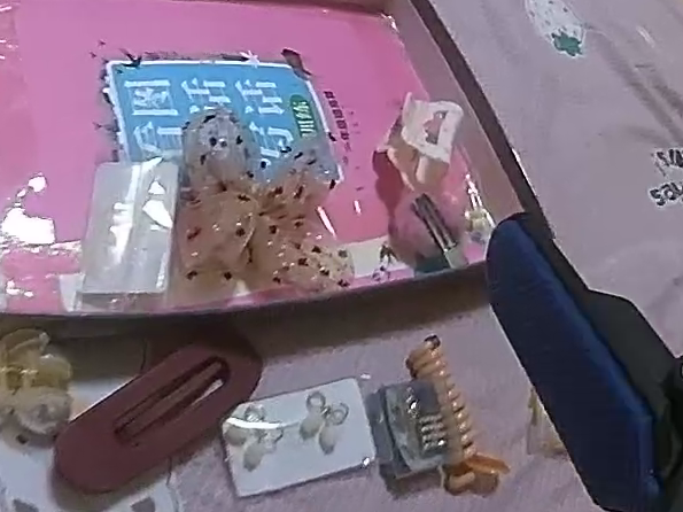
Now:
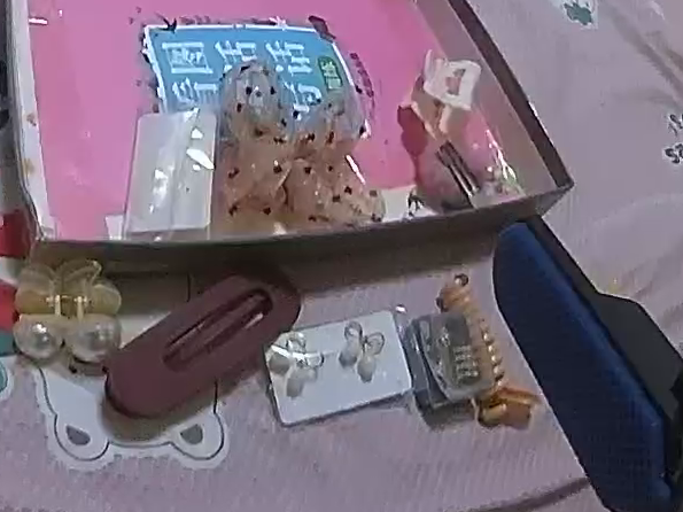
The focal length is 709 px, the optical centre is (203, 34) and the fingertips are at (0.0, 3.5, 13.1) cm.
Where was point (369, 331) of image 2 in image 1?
[332, 400]
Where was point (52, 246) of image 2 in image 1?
out of view
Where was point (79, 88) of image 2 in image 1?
[36, 132]
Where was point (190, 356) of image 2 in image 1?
[141, 429]
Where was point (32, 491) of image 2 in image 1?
out of view
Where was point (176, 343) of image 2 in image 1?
[127, 417]
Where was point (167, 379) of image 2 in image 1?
[117, 454]
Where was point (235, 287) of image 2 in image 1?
[192, 357]
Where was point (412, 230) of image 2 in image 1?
[381, 293]
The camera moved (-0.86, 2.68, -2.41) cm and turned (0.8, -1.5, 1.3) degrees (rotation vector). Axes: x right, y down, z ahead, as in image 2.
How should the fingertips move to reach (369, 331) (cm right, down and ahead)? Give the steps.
Same point in image 1: (332, 400)
Lens distortion: too large to triangulate
Depth by eye ≈ 29.1 cm
Right of the camera ≈ 7.4 cm
Down from the camera ≈ 13.3 cm
From the fingertips = (right, down, depth) − fingertips = (7.4, 13.3, 29.1) − (0.0, 3.5, 13.1) = (7.4, 9.8, 16.0) cm
Between the fingers? no
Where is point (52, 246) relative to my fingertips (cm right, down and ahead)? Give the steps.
Same point in image 1: out of view, so can't triangulate
Depth by eye ≈ 26.2 cm
Right of the camera ≈ -5.9 cm
Down from the camera ≈ 8.2 cm
From the fingertips = (right, down, depth) − fingertips = (-5.9, 8.2, 26.2) − (0.0, 3.5, 13.1) = (-5.9, 4.7, 13.1) cm
Between the fingers? no
